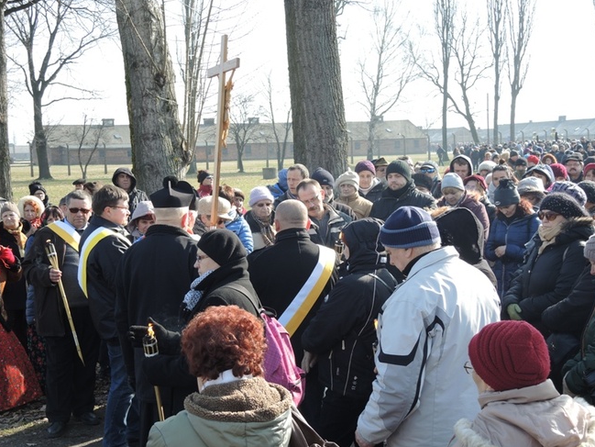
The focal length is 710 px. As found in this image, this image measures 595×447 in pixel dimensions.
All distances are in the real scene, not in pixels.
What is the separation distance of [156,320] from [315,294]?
3.64ft

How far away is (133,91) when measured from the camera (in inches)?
340

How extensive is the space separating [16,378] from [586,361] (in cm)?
529

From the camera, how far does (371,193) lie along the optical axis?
9.85 metres

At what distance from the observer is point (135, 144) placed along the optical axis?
8.76m

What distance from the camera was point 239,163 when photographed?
54432 millimetres

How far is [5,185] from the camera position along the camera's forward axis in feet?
44.1

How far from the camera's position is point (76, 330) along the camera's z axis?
638 centimetres

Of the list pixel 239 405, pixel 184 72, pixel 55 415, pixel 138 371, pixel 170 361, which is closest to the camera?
pixel 239 405

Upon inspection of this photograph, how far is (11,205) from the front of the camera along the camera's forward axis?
8.08 metres

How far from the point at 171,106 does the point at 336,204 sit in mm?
2428

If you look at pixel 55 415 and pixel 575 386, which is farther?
pixel 55 415

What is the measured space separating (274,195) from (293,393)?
5.97 metres

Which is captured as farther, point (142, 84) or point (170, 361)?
point (142, 84)

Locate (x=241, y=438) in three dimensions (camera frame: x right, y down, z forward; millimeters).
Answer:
(-200, 768, 2556)

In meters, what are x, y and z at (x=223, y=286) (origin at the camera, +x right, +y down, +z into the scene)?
(-0.39, 0.33, 3.77)

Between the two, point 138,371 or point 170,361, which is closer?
point 170,361

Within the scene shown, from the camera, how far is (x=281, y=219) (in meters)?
5.02

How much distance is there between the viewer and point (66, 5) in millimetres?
13728

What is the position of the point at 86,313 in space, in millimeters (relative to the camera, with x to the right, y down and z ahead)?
(-1901, 810, 6433)

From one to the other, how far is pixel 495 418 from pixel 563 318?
2.51 m

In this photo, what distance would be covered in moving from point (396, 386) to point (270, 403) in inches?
32.9

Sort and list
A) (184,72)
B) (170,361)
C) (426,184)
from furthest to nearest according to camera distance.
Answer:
1. (426,184)
2. (184,72)
3. (170,361)
